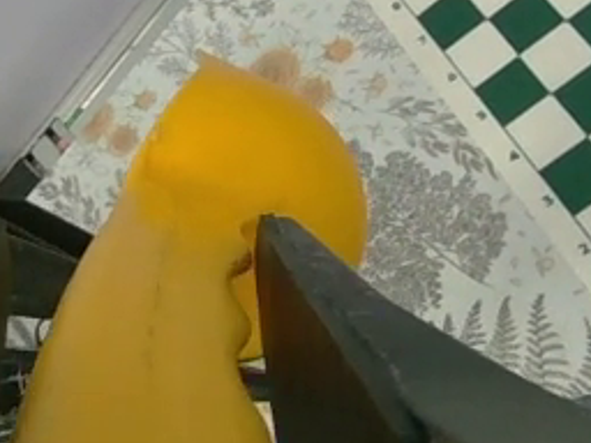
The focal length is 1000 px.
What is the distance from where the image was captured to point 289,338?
0.387ft

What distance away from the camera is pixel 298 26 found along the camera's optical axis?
2.537 ft

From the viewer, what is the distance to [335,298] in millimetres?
110

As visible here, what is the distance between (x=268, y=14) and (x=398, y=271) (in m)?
0.238

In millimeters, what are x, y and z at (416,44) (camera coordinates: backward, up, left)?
(-723, 126, -84)

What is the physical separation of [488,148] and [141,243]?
559 millimetres

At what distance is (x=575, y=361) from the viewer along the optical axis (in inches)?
24.44

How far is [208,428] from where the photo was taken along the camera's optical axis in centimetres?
10.2

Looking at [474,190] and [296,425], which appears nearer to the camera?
[296,425]

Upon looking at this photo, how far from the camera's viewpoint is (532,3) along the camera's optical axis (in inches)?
27.27

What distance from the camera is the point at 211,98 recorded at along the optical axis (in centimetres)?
18.8

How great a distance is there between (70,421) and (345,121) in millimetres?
645

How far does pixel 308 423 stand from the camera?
107 mm

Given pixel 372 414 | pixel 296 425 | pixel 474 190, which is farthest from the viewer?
pixel 474 190

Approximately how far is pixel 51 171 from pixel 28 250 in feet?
2.250

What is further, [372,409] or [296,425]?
[296,425]

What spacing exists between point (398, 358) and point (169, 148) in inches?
3.67

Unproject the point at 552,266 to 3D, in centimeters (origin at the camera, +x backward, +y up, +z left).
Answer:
(-64.1, -2.5, -15.2)

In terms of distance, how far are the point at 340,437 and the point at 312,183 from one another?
94 millimetres

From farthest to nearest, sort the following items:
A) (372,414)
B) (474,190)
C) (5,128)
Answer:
1. (5,128)
2. (474,190)
3. (372,414)

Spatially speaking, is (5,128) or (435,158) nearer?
(435,158)

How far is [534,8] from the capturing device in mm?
690

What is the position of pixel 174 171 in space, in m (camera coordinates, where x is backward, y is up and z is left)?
(-0.173, 0.009, 0.021)
